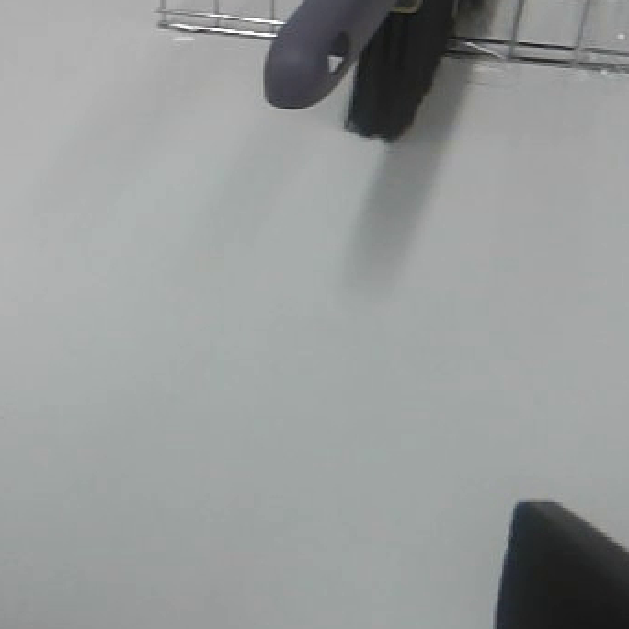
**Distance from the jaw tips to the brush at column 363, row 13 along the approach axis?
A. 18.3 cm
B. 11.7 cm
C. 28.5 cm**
C

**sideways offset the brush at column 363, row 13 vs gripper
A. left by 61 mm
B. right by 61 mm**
B

